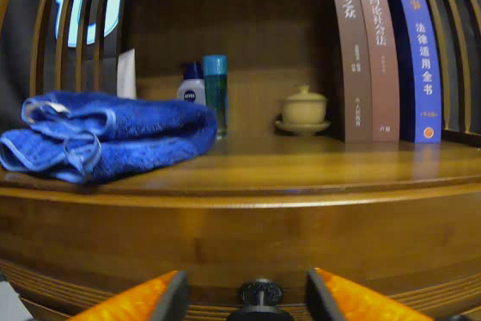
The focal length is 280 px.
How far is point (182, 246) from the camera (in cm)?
14.4
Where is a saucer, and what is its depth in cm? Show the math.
Position in the image: (305, 130)
Edge pixels: (277, 127), (324, 128)
Apparent size = √((324 − 277)² + (128 − 127)²) = 47 px
True size ≈ 6.9 cm
Depth = focal length × true size ÷ apparent size = 280 × 6.9 ÷ 47 = 41.1 cm
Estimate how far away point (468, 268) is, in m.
0.134
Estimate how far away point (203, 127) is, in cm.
29.2
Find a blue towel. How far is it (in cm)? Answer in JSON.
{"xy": [122, 147], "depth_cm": 18.6}
